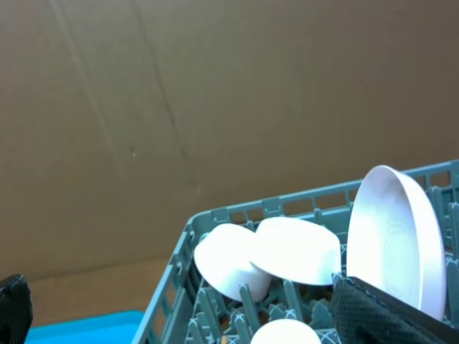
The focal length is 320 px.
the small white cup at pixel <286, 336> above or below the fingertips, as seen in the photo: below
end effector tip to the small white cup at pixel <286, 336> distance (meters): 0.206
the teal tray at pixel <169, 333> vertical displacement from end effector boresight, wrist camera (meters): down: 0.266
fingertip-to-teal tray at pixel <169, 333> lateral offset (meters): left: 0.018
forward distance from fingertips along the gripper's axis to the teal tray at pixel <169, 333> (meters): 0.202
